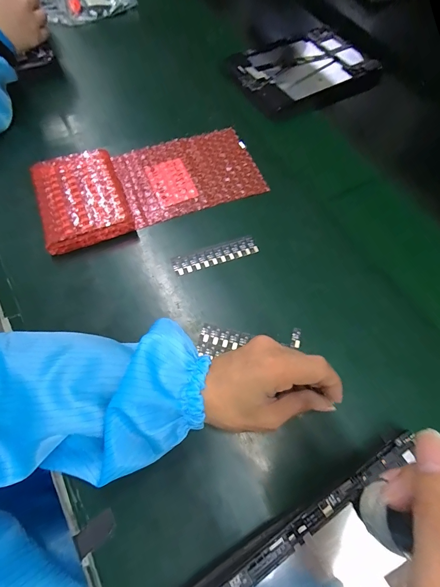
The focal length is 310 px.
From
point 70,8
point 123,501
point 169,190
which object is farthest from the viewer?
point 70,8

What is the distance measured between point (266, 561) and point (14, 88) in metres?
0.639

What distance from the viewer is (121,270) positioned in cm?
34.5

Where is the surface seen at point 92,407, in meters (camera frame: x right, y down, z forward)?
(-0.099, 0.088, 0.241)

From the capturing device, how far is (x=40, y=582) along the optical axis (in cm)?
24.9

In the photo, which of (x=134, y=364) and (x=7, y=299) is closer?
(x=134, y=364)

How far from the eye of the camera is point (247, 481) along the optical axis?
0.867ft

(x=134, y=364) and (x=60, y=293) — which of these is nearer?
(x=134, y=364)

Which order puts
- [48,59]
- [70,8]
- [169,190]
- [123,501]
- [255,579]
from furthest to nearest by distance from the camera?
[70,8], [48,59], [169,190], [123,501], [255,579]

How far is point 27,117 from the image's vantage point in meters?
0.464

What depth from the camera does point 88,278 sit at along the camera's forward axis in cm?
34.1

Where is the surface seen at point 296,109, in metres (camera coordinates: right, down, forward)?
(0.120, -0.290, 0.487)

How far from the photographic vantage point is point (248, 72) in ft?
1.670

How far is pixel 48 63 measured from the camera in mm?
464

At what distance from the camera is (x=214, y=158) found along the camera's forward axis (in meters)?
0.418

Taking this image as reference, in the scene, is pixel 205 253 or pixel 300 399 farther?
pixel 205 253

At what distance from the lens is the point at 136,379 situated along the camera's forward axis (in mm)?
228

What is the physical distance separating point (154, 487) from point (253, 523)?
0.286ft

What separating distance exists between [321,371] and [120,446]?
16.2cm

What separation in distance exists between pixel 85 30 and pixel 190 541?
783 mm

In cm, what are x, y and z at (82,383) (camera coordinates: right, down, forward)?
(-10.7, 7.0, 24.2)

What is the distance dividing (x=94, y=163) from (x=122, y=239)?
101mm

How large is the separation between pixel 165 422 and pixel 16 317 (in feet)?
0.658
